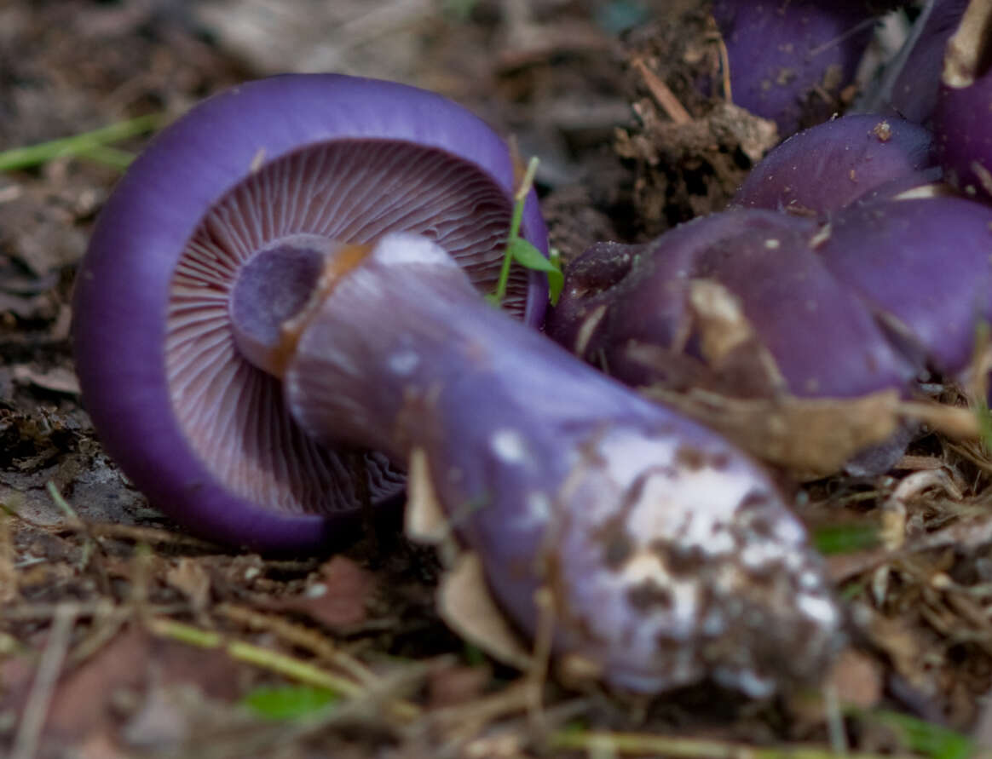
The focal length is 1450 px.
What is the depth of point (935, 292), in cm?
16.3
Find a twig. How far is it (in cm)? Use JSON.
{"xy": [302, 641], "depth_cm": 15.9}
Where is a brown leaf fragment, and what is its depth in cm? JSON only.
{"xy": [793, 425], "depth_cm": 15.9}
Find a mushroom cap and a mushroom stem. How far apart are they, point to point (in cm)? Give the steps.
Mushroom cap: pixel (219, 221), depth ≈ 17.7 cm
Mushroom stem: pixel (564, 480), depth ≈ 15.3 cm
Offset across the image ≈ 5.1 cm
Depth offset = 17.7 - 15.3 = 2.4 cm
Straight-line distance = √(offset across the image² + depth offset²) = √(5.1² + 2.4²) = 5.6 cm
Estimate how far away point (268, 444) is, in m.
0.193
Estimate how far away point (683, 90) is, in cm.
23.7
